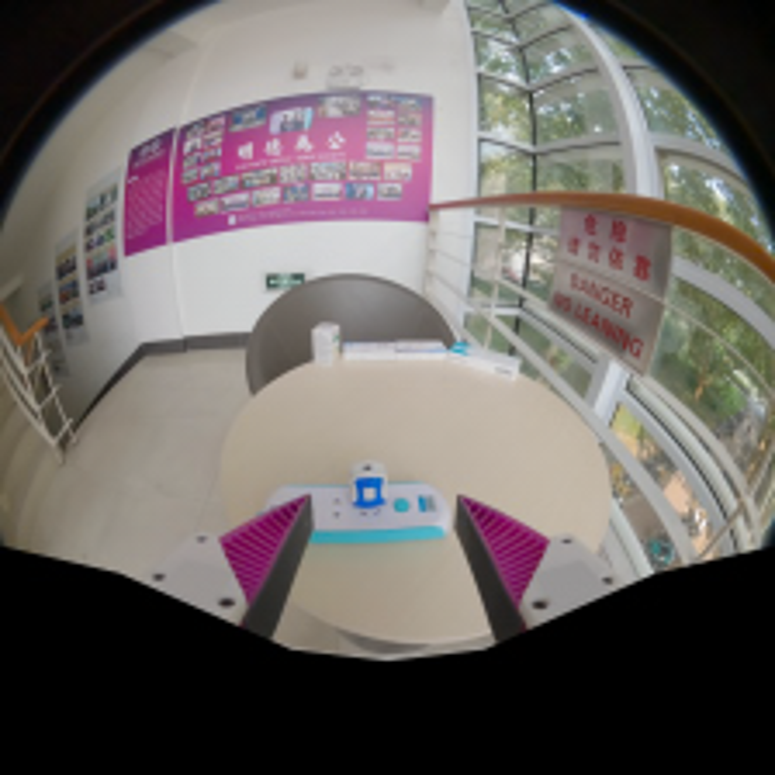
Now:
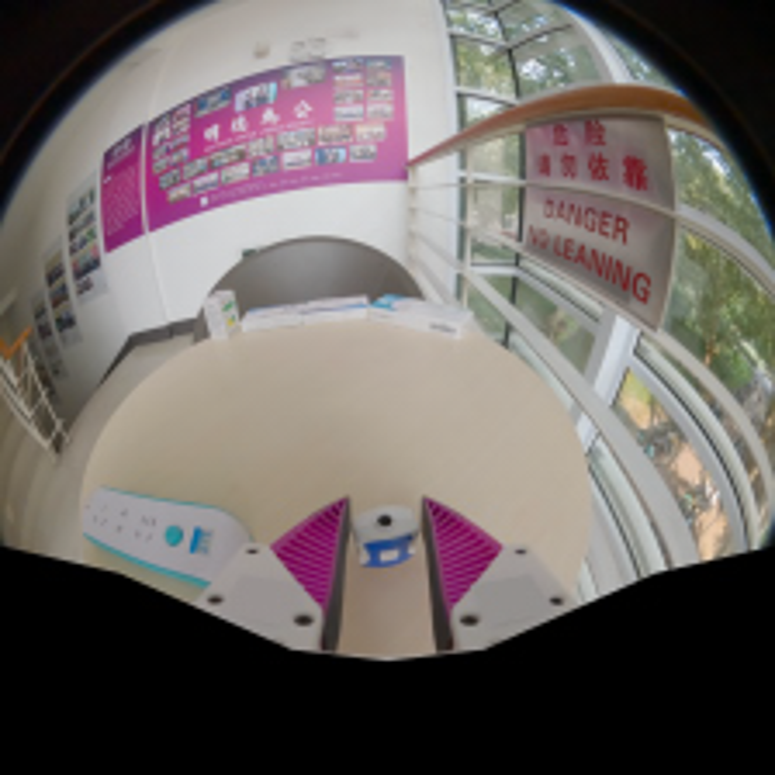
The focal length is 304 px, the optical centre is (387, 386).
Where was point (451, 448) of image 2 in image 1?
[531, 446]
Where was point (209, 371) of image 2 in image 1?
[334, 392]
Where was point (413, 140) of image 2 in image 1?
[436, 183]
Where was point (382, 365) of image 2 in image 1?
[472, 395]
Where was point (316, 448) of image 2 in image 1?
[455, 446]
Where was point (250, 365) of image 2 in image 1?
[372, 389]
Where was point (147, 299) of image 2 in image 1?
[163, 309]
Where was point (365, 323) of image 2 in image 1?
[443, 364]
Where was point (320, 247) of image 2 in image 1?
[365, 285]
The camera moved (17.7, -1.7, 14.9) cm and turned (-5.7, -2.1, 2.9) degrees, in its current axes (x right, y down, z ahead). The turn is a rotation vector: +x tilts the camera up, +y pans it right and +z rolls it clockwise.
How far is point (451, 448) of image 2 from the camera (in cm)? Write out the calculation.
In image 1: (531, 446)
Lens distortion: too large to triangulate
Estimated depth ≈ 26.1 cm
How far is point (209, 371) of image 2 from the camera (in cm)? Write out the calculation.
In image 1: (334, 392)
Lens distortion: too large to triangulate
Estimated depth ≈ 37.4 cm
